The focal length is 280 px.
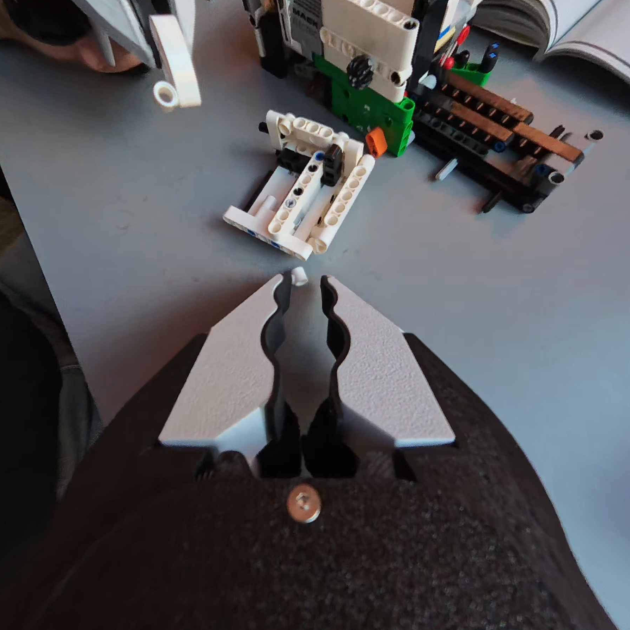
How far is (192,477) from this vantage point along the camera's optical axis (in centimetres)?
5.7

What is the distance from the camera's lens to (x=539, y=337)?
5.76 inches

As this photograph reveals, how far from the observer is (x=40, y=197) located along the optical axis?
187mm

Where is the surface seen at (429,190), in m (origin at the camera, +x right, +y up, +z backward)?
(0.069, 0.075, -0.170)

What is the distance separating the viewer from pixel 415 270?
15.9 cm

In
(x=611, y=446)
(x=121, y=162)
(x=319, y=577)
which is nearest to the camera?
(x=319, y=577)

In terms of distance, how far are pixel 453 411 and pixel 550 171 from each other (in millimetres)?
147

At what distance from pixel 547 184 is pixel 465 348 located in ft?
0.30

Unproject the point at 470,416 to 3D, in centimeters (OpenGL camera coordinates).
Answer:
(3.7, -2.4, -7.0)

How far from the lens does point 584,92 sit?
178 millimetres

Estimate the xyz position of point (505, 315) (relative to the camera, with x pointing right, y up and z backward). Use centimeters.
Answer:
(9.9, 0.0, -15.0)

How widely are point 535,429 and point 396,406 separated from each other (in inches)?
4.32

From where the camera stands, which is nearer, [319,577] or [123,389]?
[319,577]

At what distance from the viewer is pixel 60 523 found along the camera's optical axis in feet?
0.17

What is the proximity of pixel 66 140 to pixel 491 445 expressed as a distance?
29.9cm

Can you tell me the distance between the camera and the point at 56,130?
0.20m

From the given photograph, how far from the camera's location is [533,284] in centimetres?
15.3

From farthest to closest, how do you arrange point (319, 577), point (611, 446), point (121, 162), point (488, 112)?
point (121, 162)
point (488, 112)
point (611, 446)
point (319, 577)

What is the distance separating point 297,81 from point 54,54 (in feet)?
0.56

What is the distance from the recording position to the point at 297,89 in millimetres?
194

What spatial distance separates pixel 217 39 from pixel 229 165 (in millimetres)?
119

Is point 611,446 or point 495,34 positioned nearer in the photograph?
point 611,446

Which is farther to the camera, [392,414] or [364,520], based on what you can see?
[392,414]
